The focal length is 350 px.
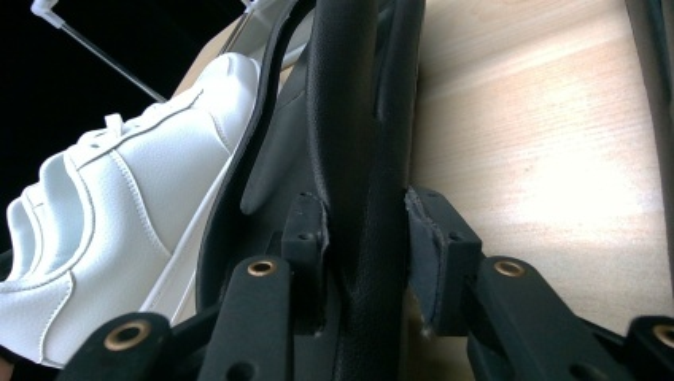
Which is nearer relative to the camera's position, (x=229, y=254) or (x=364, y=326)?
(x=364, y=326)

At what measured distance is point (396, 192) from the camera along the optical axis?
3.91 inches

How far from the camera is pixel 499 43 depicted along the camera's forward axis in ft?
0.601

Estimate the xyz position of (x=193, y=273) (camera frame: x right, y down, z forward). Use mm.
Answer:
(-89, 51, 214)

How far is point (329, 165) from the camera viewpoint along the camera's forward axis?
3.74 inches

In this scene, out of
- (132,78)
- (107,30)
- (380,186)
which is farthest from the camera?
(107,30)

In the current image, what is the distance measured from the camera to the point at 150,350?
0.054m

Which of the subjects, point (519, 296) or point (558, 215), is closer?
point (519, 296)

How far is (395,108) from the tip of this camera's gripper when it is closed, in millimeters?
40

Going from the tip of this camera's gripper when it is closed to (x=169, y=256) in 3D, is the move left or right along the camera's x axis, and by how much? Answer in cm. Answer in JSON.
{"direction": "left", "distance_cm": 10.8}

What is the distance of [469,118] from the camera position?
170 mm

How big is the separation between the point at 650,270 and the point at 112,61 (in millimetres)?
522

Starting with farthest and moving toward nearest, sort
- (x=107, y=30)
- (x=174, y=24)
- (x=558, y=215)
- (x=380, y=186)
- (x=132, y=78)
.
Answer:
(x=174, y=24) → (x=107, y=30) → (x=132, y=78) → (x=558, y=215) → (x=380, y=186)

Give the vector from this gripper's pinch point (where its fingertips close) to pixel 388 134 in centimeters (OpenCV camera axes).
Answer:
(0.8, -2.7, 0.1)

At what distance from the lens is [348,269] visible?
0.087 meters

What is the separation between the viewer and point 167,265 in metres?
0.203

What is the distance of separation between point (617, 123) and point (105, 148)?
25.0cm

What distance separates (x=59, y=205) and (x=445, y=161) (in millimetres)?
242

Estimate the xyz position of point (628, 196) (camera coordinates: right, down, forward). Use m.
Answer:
(0.096, 0.001, 0.112)

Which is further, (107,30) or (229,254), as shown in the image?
(107,30)

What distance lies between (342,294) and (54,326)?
170 mm

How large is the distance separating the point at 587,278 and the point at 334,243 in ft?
0.269

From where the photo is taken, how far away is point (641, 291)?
9.8 cm

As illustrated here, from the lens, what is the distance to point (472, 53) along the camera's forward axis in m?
0.193

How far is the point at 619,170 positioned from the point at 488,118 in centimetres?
5.9

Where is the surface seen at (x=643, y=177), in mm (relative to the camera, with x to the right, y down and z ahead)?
(100, -5, 112)

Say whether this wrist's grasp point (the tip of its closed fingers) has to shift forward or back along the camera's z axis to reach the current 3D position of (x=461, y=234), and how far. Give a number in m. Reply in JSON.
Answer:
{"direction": "back", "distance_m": 0.037}
